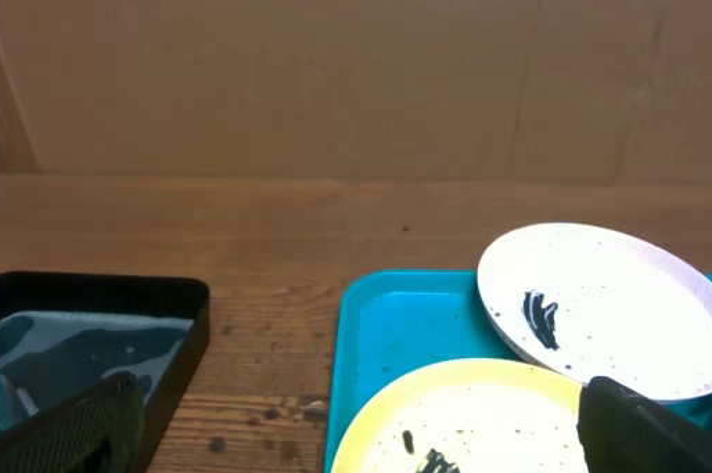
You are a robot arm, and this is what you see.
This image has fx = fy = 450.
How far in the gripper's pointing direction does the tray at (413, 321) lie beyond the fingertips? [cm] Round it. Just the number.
22
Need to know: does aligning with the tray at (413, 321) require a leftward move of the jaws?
no
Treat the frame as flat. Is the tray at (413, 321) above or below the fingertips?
above
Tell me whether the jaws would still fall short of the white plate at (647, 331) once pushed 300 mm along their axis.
no
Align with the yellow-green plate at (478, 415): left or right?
right
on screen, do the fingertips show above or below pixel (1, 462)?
above
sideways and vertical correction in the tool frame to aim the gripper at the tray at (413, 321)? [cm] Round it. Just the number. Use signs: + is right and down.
(+4, +14)
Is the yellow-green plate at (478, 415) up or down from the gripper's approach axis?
down
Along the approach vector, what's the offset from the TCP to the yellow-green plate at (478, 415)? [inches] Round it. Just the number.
5
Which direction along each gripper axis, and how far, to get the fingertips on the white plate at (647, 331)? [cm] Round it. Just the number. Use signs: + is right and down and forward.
(+22, +14, +20)
